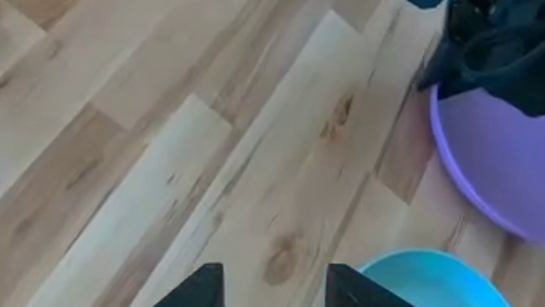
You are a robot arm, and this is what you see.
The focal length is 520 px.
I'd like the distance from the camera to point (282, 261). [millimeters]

approx. 327 millimeters

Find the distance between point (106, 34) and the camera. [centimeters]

approx. 32.5 centimeters

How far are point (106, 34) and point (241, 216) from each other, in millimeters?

approx. 141 millimeters

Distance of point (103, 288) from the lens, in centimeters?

approx. 26.9 centimeters

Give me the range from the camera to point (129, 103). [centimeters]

approx. 31.5 centimeters

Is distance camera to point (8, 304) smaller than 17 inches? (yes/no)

yes

